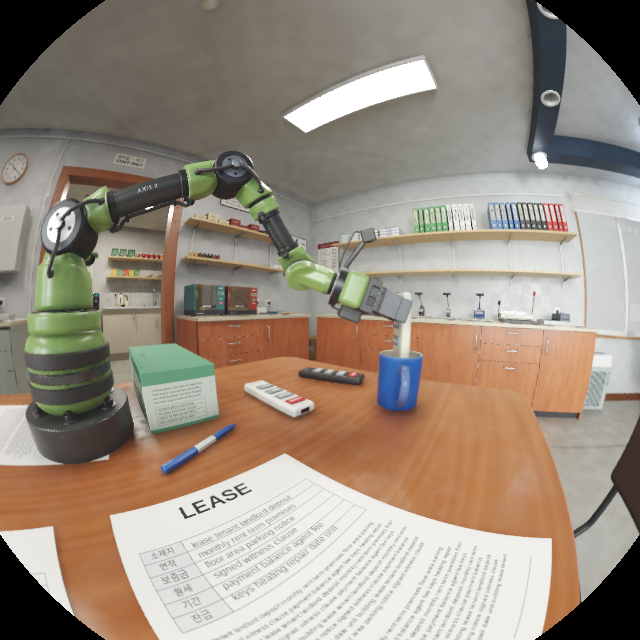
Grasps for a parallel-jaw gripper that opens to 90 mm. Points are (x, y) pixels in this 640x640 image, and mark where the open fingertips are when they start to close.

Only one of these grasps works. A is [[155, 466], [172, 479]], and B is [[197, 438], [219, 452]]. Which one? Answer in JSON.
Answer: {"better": "B", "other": "off_balance"}

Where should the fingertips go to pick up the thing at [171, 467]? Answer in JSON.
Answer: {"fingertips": [[187, 441], [216, 457]]}

